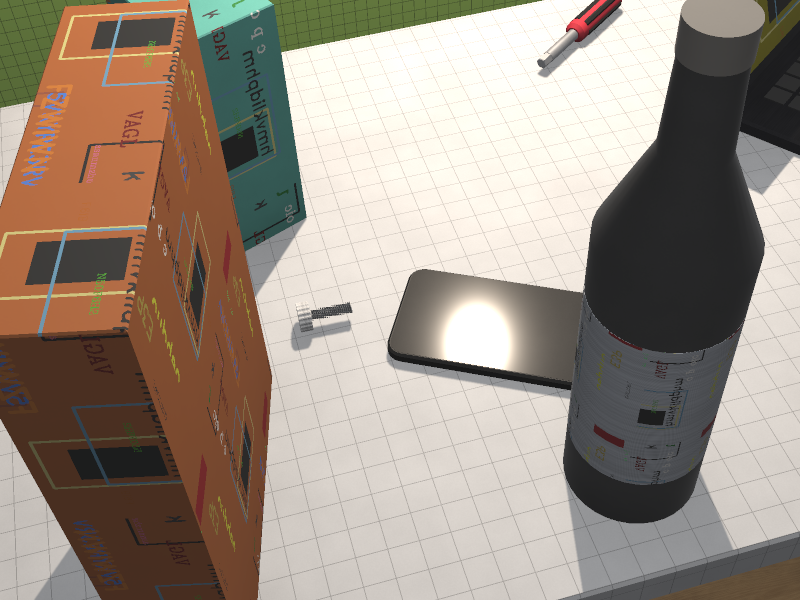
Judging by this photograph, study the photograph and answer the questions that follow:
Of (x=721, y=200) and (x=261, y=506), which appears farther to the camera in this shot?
(x=261, y=506)

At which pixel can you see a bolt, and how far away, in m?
(317, 313), 0.689 m

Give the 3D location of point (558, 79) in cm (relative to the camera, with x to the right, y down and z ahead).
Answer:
(12.7, -17.7, 85.9)

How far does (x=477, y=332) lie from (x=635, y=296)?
0.731ft

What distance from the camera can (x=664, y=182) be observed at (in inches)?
17.18

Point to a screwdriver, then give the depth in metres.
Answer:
(581, 27), 0.877 metres

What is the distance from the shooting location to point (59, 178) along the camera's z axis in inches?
15.48

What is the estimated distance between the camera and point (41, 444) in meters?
0.39

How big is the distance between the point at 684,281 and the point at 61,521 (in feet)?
0.90

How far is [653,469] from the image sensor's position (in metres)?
0.55

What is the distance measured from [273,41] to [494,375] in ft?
0.80

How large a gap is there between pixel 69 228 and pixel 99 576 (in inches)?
6.71

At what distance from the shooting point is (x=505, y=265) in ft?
2.38

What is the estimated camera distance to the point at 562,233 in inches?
29.27

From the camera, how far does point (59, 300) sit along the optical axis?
353 mm

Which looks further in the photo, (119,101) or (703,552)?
(703,552)

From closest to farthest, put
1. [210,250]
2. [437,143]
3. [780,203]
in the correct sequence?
[210,250] < [780,203] < [437,143]

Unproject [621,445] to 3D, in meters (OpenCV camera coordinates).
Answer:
(0.112, 0.074, 0.541)

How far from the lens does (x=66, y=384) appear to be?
1.189 ft
